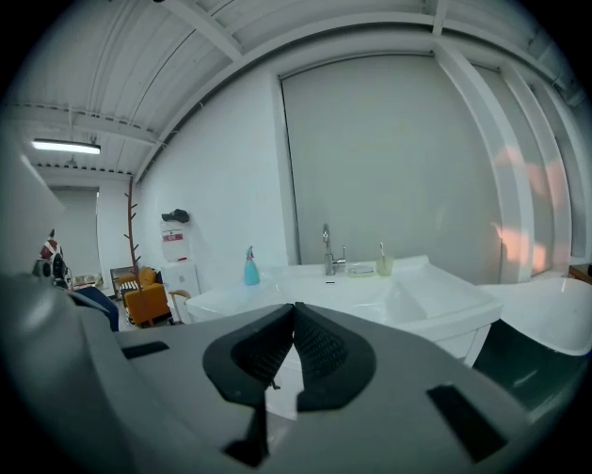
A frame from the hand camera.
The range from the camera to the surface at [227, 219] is 40.6 in.
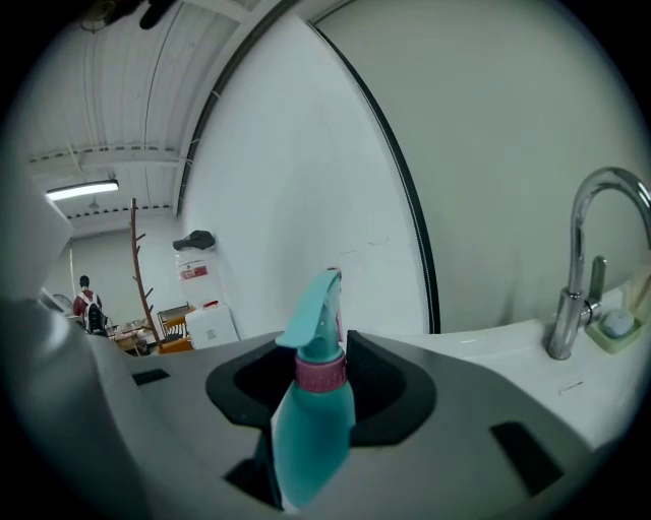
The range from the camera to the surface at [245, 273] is 26.0 in.
